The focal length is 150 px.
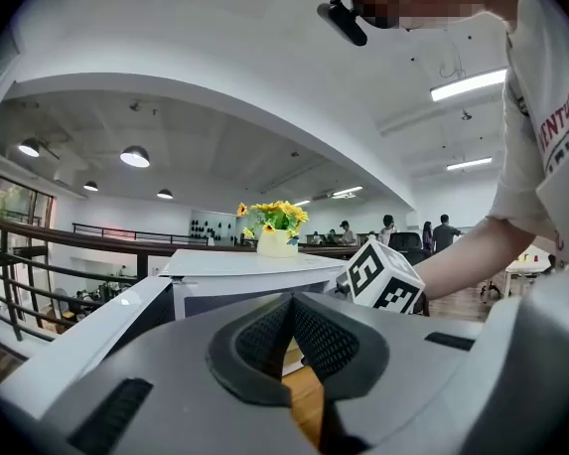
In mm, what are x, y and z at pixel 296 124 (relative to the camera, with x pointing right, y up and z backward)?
(88, 840, -1066)

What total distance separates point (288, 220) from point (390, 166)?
2.98 meters

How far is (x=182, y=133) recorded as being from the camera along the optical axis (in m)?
2.56

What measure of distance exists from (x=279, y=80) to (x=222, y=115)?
1747mm

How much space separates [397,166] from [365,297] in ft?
11.84

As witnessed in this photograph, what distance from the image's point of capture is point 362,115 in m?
1.83

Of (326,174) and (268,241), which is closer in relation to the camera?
(268,241)

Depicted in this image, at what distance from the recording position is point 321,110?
1282mm

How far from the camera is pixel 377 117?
1923mm

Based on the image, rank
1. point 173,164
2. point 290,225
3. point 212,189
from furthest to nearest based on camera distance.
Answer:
point 212,189 → point 173,164 → point 290,225

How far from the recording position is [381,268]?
15.3cm

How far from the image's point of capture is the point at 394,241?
1.10 metres

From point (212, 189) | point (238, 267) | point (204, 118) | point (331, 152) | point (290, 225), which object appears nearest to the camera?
point (238, 267)

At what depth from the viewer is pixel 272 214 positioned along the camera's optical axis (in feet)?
1.17

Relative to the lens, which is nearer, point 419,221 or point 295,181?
point 419,221

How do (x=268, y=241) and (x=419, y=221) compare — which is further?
(x=419, y=221)

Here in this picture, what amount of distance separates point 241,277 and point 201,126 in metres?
3.46

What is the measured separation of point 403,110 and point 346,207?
10.959 ft

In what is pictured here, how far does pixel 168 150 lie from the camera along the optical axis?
3.08 metres

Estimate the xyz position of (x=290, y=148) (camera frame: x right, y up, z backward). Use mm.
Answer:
(118, 1775, -3104)

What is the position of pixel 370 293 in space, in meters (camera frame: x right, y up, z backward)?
(0.100, -0.079, -0.152)

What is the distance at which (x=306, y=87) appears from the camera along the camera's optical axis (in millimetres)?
1198

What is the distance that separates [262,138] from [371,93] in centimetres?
219.5
